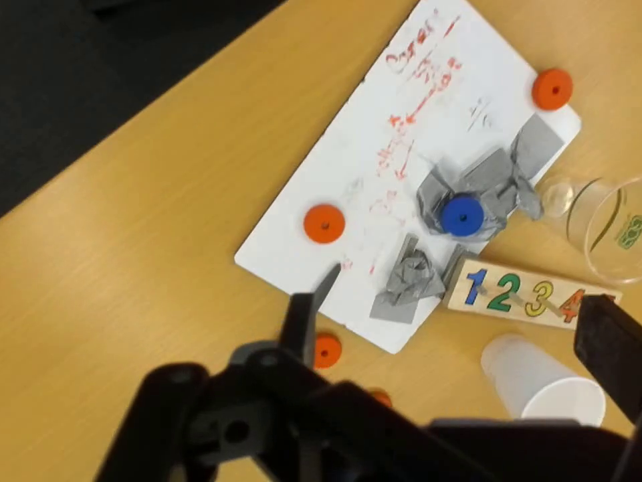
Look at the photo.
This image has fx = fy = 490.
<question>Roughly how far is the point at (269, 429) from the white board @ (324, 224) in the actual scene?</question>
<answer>Straight line: 0.332 m.</answer>
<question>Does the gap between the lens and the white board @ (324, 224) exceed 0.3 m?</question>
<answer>Yep</answer>
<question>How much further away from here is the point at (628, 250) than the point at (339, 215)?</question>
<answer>Just about 0.073 m.</answer>
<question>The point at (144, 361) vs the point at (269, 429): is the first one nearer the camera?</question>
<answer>Nope</answer>
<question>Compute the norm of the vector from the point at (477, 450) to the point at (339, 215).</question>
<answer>Straight line: 0.360 m.</answer>
